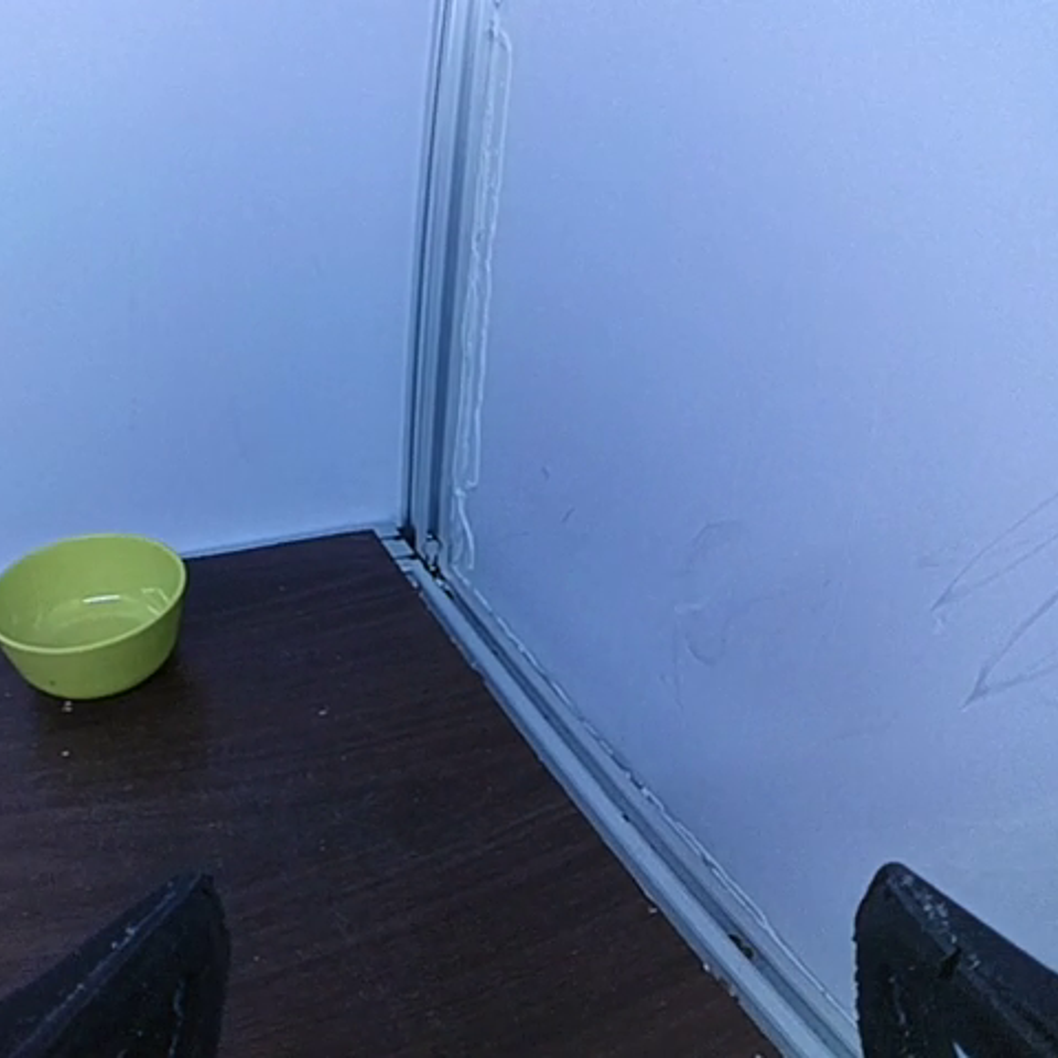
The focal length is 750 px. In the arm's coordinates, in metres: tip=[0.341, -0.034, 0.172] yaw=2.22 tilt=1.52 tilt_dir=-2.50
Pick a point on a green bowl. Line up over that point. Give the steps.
Green bowl: at (82, 616)
Going straight down, the gripper lands: below the image
Gap right in the image ~ -0.244 m
Gap up in the image ~ 0.251 m
Image right, in the arm's axes = (cos(yaw), sin(yaw)) = (cos(2.22), sin(2.22)) = (-0.605, 0.797)
Image up, in the arm's axes = (-sin(yaw), cos(yaw)) = (-0.797, -0.605)
Move = gap right * image right + gap up * image up = -0.244 * (-0.605, 0.797) + 0.251 * (-0.797, -0.605) = (-0.052, -0.346) m
Target = tip + move = (0.341, -0.034) + (-0.052, -0.346) = (0.289, -0.380) m
Length of the move = sqrt((-0.052)**2 + (-0.346)**2) = 0.350 m
Lined up to begin with (within 0.02 m)? 0.350 >= 0.02, so no
